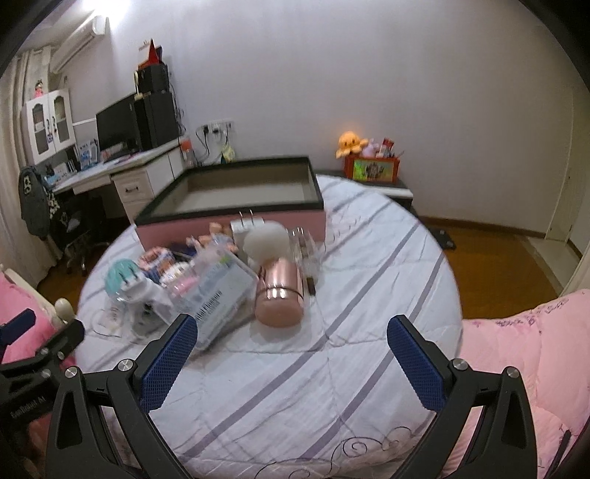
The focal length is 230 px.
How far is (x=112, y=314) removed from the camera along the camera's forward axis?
8.23 inches

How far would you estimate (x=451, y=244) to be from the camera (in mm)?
1389

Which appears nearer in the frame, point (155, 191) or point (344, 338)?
point (344, 338)

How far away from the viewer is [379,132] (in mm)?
1270

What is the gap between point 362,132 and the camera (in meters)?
1.287

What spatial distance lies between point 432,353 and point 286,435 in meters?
0.121

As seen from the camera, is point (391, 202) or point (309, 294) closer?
point (309, 294)

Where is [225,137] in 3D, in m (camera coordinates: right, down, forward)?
(-0.448, -0.794, 1.371)

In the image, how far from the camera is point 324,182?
0.468 metres

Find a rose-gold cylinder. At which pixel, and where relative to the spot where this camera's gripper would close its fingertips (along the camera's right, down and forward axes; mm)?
(280,299), offset (-9, 3, 62)

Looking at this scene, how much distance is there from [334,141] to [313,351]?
1.452 metres

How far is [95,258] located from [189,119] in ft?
4.661

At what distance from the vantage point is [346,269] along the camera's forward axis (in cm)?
26.1

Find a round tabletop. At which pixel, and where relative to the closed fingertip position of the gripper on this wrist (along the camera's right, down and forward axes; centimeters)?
(369, 295), offset (8.2, 0.8, 9.8)

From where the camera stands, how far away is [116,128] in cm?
115.5

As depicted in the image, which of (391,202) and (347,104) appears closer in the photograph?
(391,202)

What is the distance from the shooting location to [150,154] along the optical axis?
3.342 ft

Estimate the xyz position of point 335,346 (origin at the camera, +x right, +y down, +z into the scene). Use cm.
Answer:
(3.9, 8.1, 18.4)

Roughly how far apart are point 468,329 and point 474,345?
4.6cm

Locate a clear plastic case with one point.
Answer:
(221,291)

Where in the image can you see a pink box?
(236,199)
